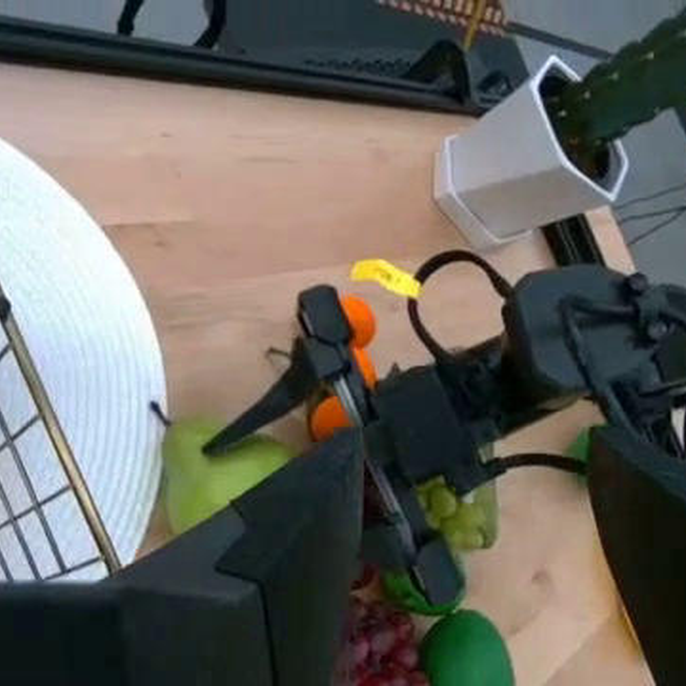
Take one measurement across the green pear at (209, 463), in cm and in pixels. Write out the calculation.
True span ≈ 6.8 cm
Endpoints: (165, 469), (291, 452)
Span in the image = sqrt((291 - 165)^2 + (469 - 452)^2) = 127 px
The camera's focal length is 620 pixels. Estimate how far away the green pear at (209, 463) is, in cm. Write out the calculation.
Depth = focal length * true span / span in the image = 620 * 6.8 / 127 = 33.2 cm
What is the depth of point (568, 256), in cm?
71.0
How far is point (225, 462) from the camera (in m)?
0.324
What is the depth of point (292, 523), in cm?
6.9
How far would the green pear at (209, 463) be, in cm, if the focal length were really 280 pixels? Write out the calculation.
Depth = focal length * true span / span in the image = 280 * 6.8 / 127 = 15.0 cm
